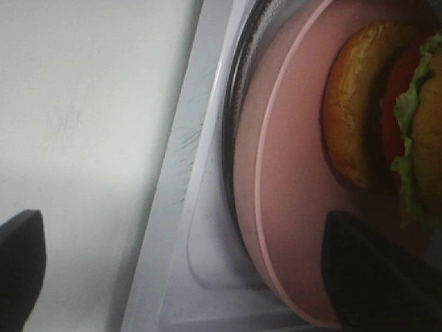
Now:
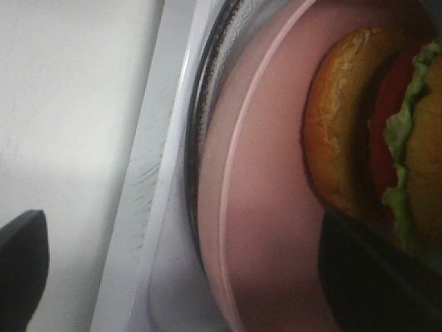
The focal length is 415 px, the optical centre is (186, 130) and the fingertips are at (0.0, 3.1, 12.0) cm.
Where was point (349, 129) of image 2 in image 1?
[364, 108]
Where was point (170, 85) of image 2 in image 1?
[210, 65]
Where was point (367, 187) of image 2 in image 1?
[377, 159]
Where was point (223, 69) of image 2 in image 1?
[256, 53]
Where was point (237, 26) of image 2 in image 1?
[268, 16]
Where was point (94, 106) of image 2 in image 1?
[141, 84]
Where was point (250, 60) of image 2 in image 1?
[280, 47]
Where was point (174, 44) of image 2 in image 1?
[214, 30]
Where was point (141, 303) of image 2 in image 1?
[182, 249]
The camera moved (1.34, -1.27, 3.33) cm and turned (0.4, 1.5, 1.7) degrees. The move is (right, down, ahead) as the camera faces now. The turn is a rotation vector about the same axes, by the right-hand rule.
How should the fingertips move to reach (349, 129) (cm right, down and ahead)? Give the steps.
Same point in image 1: (364, 108)
Lens distortion: small
Corrected for the turn = (364, 108) rotated by (-0.4, -1.5, -1.7) degrees = (351, 106)
Parallax in y = 106 - 129 = -23 px
Pixels from centre = 106 - 130 = -24 px
Depth = (focal length · move down - pixels from centre · move ahead) / parallax = (415 · (-1.27) - (-24) · 3.33) / (-23) = (-527.05 - (-79.92)) / (-23) = -447.13 / (-23) = 19.4 cm
Right of the camera = (x - centre x) · depth / focal length = (349 - 186) · 19.4 / 415 = 7.6 cm
Down from the camera = (y - centre y) · depth / focal length = (129 - 130) · 19.4 / 415 = 0.0 cm
From the fingertips = (right, down, depth) - fingertips = (7.6, 0.0, 19.4) - (0.0, 3.1, 12.0) = (7.6, -3.1, 7.4) cm
Is that point where the fingertips would close? no
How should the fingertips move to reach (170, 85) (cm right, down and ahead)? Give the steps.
Same point in image 1: (210, 65)
Lens distortion: small
Corrected for the turn = (210, 65) rotated by (-0.4, -1.5, -1.7) degrees = (197, 68)
Parallax in x = 197 - 170 = 27 px
Pixels from centre = 197 - 186 = 11 px
Depth = (focal length · move right - pixels from centre · move ahead) / parallax = (415 · 1.34 - 11 · 3.33) / 27 = (556.1 - 36.63) / 27 = 519.47 / 27 = 19.2 cm
Right of the camera = (x - centre x) · depth / focal length = (170 - 186) · 19.2 / 415 = -0.7 cm
Down from the camera = (y - centre y) · depth / focal length = (85 - 130) · 19.2 / 415 = -2.1 cm
From the fingertips = (right, down, depth) - fingertips = (-0.7, -2.1, 19.2) - (0.0, 3.1, 12.0) = (-0.7, -5.2, 7.2) cm
Is that point where the fingertips would close? no
